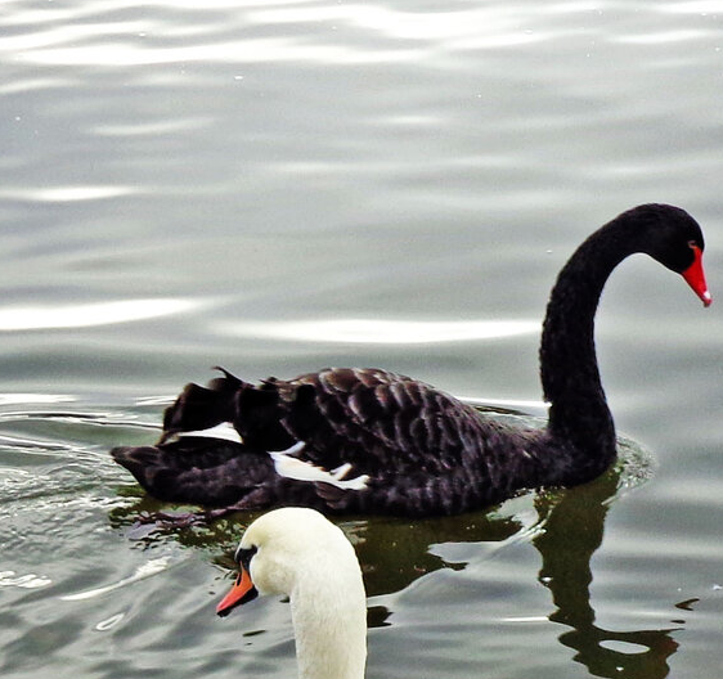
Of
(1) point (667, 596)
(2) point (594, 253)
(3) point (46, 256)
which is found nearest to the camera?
(1) point (667, 596)

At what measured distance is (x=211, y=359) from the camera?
8.31 metres

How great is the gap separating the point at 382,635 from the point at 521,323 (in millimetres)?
2623

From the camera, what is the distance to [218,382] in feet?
23.5

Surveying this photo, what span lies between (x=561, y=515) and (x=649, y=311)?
1866mm

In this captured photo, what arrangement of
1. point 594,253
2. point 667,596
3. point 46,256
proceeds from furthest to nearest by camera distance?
point 46,256 > point 594,253 > point 667,596

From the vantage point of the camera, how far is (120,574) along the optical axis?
6711 mm

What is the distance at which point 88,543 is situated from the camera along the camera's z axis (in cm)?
694

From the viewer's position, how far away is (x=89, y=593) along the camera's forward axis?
21.5 feet

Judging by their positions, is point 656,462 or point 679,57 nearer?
point 656,462

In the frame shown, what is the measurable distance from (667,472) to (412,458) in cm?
99

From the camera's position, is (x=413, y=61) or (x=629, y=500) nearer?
(x=629, y=500)

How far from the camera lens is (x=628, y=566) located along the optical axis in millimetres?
6810

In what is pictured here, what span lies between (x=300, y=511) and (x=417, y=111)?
6455 millimetres

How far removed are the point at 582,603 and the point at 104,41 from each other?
22.9 ft

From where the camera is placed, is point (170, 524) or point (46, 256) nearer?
point (170, 524)

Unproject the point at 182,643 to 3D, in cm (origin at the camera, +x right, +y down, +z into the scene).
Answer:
(-55, 93, 621)

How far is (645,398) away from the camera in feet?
26.6

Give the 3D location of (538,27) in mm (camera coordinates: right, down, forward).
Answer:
(1096, -1930, 12534)

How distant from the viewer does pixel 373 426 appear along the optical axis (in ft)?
23.7

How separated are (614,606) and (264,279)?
307cm

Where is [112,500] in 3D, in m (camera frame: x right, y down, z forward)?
(-0.89, 0.58, 7.29)

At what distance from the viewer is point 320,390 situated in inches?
285
